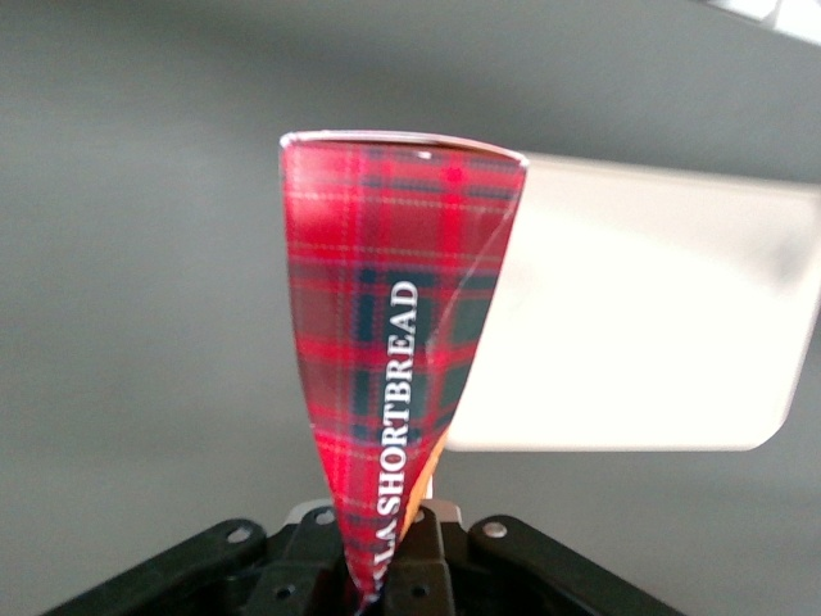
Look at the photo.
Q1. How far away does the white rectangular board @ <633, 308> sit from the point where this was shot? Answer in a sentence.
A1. It's 47.4 cm away.

